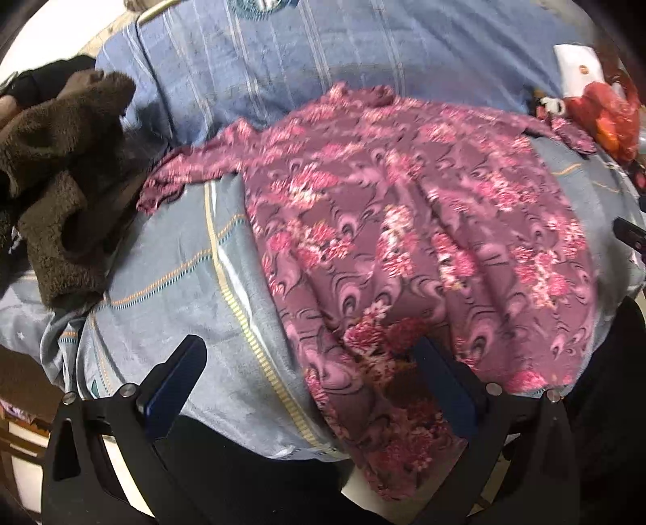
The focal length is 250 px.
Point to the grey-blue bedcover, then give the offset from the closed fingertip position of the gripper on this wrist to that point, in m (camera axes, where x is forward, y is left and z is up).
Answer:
(170,283), offset (0.083, 0.139, 0.017)

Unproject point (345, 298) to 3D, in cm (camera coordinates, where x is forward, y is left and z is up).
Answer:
(15.9, -2.1, -2.1)

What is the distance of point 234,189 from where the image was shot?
0.254 m

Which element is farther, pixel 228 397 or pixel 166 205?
pixel 166 205

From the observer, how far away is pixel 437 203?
0.166m

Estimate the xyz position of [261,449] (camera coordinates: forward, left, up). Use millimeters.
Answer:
(148, 39, -139)

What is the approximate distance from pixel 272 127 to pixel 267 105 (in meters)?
0.056

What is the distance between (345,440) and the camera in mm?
119

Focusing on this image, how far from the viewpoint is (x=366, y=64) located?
334 mm

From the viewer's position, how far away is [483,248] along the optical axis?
0.126m

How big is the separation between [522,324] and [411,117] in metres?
0.333

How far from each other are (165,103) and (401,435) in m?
0.592

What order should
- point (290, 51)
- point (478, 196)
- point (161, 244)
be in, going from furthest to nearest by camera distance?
point (290, 51) → point (161, 244) → point (478, 196)

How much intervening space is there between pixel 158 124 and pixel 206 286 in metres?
0.405

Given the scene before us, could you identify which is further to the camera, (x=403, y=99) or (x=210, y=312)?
(x=403, y=99)

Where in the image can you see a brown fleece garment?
(61, 170)

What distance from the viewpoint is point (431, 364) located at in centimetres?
9.0

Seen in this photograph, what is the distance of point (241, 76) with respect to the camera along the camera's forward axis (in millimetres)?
343

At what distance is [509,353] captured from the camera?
101 mm
